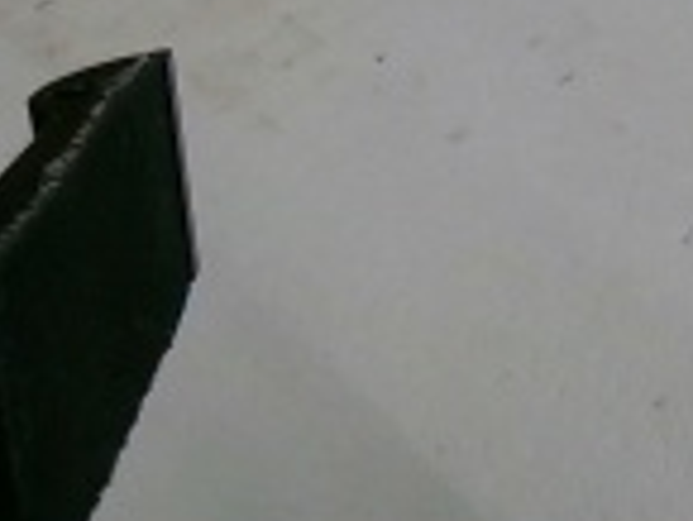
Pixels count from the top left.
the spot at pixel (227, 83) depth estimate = 24.1 centimeters
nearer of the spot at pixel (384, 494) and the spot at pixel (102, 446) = the spot at pixel (102, 446)
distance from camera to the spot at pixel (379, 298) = 20.0 centimeters
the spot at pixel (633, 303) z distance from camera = 19.6 centimeters
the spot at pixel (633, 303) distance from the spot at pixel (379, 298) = 4.9 centimeters
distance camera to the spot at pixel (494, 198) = 21.5 centimeters
